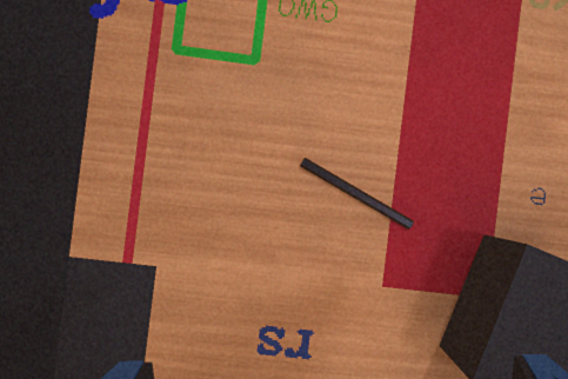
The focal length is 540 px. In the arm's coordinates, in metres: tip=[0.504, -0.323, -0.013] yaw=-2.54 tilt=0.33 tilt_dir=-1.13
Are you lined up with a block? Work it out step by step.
Block: at (527, 313)
Spot straight below the gripper: (320, 298)
Gap right in the picture: about 0.061 m
Gap up in the picture: about 0.002 m
Picture right, in the arm's axes = (cos(yaw), sin(yaw)) = (cos(-2.54), sin(-2.54)) = (-0.824, -0.566)
Picture up, in the arm's axes = (-sin(yaw), cos(yaw)) = (0.566, -0.824)
Move = gap right * picture right + gap up * picture up = 0.061 * (-0.824, -0.566) + 0.002 * (0.566, -0.824) = (-0.049, -0.036) m
Goal = tip + move = (0.504, -0.323) + (-0.049, -0.036) = (0.455, -0.359) m
Length of the move = sqrt((-0.049)^2 + (-0.036)^2) = 0.061 m
Lined up (within 0.02 m)? 0.061 >= 0.02, so no
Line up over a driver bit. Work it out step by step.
Driver bit: at (356, 193)
Spot straight below the gripper: (320, 298)
Gap right in the picture: about 0.014 m
Gap up in the picture: about 0.039 m
Picture right, in the arm's axes = (cos(yaw), sin(yaw)) = (cos(-2.54), sin(-2.54)) = (-0.824, -0.566)
Picture up, in the arm's axes = (-sin(yaw), cos(yaw)) = (0.566, -0.824)
Move = gap right * picture right + gap up * picture up = 0.014 * (-0.824, -0.566) + 0.039 * (0.566, -0.824) = (0.011, -0.040) m
Goal = tip + move = (0.504, -0.323) + (0.011, -0.040) = (0.515, -0.363) m
Length of the move = sqrt(0.011^2 + (-0.040)^2) = 0.041 m
Already lined up (within 0.02 m)? 0.041 >= 0.02, so no
